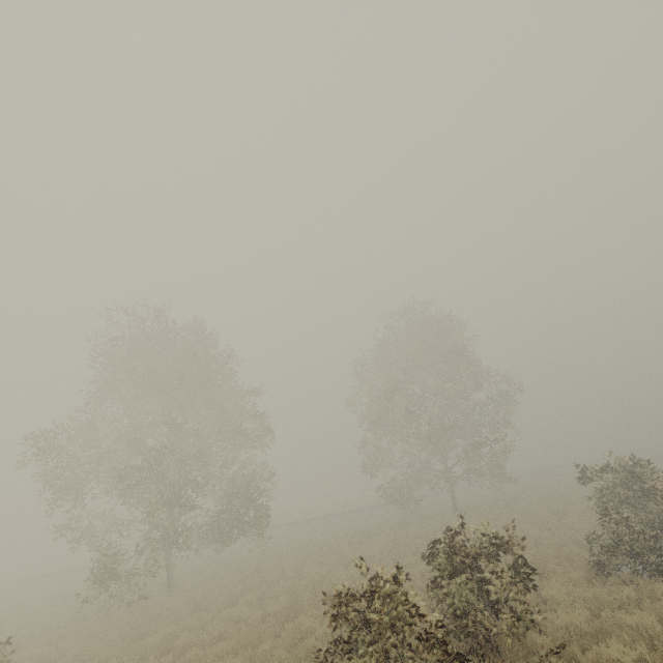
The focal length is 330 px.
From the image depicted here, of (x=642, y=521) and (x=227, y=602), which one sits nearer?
(x=642, y=521)

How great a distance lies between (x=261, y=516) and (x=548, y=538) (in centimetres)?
1591

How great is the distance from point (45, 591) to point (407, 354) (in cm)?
3409

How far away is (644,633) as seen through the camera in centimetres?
732

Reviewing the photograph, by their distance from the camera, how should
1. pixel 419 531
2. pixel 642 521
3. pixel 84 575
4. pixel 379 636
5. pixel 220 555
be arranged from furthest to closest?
pixel 84 575
pixel 220 555
pixel 419 531
pixel 642 521
pixel 379 636

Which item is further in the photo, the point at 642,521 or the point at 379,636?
the point at 642,521

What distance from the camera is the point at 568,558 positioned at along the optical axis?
43.9 ft

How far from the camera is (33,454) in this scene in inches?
706

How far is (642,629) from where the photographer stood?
310 inches

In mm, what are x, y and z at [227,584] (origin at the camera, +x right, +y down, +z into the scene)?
(-5908, 14374, 18812)

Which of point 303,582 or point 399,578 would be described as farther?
point 303,582

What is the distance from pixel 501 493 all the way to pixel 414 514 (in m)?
9.66

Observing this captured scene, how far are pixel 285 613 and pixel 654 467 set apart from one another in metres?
15.7

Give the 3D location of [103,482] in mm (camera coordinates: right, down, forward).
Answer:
(-13954, 9207, 20250)

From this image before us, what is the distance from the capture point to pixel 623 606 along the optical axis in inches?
365

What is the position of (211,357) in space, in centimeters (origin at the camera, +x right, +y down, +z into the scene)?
(-820, 181, 2272)

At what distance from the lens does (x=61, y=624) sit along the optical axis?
16500mm

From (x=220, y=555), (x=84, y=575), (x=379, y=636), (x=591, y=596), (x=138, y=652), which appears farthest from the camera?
(x=84, y=575)

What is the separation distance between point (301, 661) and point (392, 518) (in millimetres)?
24813
